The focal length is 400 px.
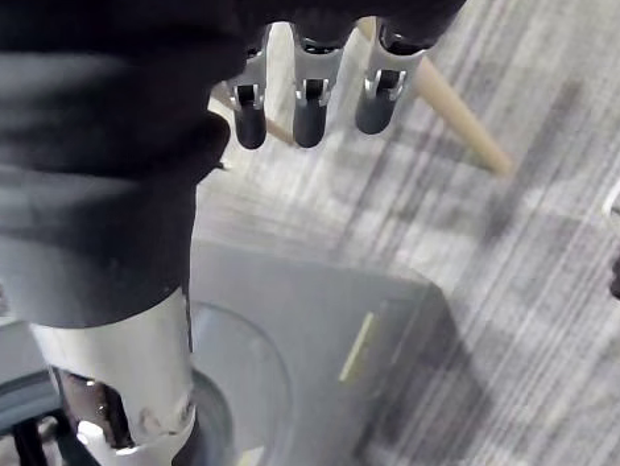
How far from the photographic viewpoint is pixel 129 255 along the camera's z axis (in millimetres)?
62

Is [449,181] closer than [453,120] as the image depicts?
No

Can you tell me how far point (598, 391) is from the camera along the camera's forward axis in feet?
1.540

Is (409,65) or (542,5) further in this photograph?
(542,5)

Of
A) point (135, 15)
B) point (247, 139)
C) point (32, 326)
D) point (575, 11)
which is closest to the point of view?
point (135, 15)

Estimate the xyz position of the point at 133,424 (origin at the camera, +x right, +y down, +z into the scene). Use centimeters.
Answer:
(-4.1, 4.5, 8.9)

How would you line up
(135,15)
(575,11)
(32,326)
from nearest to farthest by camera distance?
(135,15) → (32,326) → (575,11)

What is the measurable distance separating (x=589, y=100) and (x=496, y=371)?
0.346 metres

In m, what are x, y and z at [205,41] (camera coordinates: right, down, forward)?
(-0.013, -0.024, 0.049)

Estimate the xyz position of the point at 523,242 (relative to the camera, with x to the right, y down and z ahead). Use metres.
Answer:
(0.264, 0.011, 0.536)

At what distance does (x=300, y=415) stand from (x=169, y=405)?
0.409m

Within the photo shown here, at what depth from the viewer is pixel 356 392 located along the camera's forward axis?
54.2 cm

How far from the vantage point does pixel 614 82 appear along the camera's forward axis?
505mm

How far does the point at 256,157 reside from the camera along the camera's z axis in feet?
2.904

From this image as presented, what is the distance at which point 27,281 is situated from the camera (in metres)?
0.062

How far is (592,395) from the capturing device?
47.2cm

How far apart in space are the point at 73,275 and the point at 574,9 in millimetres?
671

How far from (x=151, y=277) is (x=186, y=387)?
0.135 ft

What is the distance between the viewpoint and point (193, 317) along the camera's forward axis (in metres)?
0.301

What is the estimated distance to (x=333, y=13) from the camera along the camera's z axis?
72 mm

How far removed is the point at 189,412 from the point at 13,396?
19.9 cm

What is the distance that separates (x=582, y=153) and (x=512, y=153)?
0.243ft

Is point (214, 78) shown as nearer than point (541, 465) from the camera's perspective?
Yes
